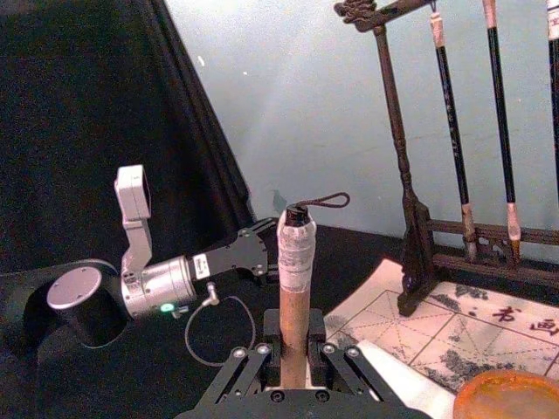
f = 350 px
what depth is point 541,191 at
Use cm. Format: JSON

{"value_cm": 41.5}

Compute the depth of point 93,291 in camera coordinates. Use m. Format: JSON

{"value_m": 0.376}

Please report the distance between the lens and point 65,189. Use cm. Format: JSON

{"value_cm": 84.0}

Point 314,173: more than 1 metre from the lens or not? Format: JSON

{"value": false}

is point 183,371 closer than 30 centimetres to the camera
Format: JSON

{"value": false}

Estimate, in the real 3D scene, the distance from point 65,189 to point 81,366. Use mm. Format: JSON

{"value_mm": 452}

